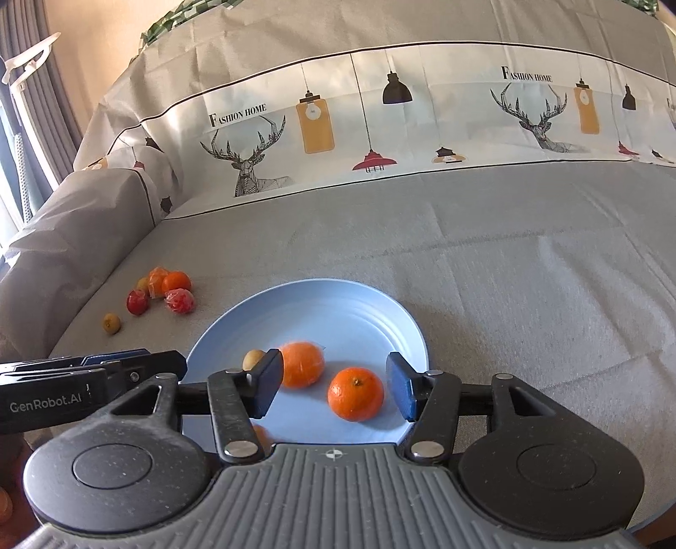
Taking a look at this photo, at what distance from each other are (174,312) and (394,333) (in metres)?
0.265

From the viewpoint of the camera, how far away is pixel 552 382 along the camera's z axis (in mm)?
189

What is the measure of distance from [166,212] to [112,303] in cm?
29.6

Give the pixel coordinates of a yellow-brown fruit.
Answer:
(254, 358)

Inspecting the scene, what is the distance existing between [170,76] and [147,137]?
0.491ft

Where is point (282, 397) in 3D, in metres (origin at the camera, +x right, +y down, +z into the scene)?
(-0.040, 0.090, 0.238)

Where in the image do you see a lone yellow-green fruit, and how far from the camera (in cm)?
(111, 323), 33.8 cm

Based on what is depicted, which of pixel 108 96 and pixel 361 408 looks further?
pixel 108 96

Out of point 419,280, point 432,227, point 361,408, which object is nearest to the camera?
point 361,408

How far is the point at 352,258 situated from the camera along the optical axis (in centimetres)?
36.1

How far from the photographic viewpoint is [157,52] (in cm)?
50.5

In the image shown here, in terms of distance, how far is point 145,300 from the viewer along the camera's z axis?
0.366 metres

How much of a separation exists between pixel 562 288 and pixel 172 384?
0.321 metres

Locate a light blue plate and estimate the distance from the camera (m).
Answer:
[338, 304], 0.291 m

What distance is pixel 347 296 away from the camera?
0.942 ft

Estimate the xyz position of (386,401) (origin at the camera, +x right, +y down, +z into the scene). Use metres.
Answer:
(0.038, 0.083, 0.211)

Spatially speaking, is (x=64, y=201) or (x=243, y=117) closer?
(x=64, y=201)

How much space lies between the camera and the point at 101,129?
570 millimetres

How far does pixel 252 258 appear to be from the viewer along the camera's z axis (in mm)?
407

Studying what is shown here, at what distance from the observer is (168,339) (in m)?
0.319
